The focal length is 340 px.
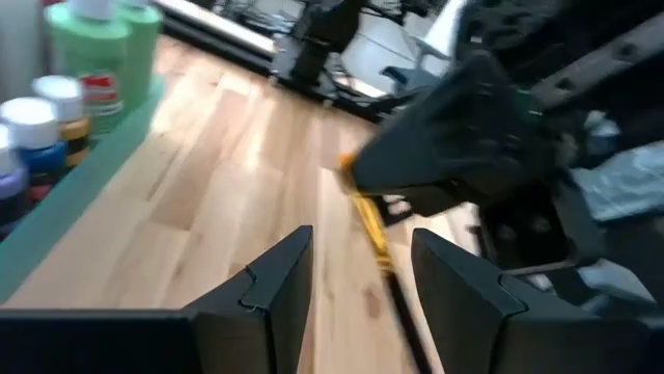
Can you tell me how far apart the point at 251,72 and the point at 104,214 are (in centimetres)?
38.7

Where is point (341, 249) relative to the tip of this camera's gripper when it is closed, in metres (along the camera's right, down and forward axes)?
(-0.001, 0.051, 0.283)

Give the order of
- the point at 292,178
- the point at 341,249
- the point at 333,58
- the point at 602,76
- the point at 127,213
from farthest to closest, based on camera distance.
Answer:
the point at 333,58, the point at 292,178, the point at 341,249, the point at 127,213, the point at 602,76

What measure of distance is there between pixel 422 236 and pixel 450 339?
0.095 feet

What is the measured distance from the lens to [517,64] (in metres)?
0.152

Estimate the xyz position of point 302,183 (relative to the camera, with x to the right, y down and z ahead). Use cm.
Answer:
(-4.2, -0.8, 44.5)

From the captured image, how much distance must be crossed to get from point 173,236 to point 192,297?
64 mm

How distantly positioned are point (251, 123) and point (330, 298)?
0.281 m

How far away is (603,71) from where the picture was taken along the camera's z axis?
0.405ft

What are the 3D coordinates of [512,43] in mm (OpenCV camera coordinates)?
(81, -67, 152)

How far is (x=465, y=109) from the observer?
147 mm

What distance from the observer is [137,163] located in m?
0.346

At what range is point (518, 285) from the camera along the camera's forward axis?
6.9cm

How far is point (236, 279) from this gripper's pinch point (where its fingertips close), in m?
0.050

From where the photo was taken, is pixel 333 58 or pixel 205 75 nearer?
pixel 205 75

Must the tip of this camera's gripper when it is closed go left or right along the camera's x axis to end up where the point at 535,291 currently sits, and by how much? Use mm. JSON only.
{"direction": "right", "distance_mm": 30}

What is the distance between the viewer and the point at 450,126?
14.8 cm

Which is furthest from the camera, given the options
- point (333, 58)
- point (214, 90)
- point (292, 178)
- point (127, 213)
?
point (333, 58)

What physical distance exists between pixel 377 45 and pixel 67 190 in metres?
2.826

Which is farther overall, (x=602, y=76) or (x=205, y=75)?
(x=205, y=75)

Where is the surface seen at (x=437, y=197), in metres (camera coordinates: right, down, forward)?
(0.052, 0.004, 0.170)

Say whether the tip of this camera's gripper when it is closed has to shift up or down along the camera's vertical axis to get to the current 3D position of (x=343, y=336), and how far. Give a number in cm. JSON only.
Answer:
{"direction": "down", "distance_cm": 11.8}

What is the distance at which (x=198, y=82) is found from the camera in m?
0.502

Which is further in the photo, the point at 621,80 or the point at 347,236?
the point at 347,236

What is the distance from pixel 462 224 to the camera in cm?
55.2

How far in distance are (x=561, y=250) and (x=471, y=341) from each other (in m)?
0.122

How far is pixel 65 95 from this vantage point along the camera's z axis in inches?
9.23
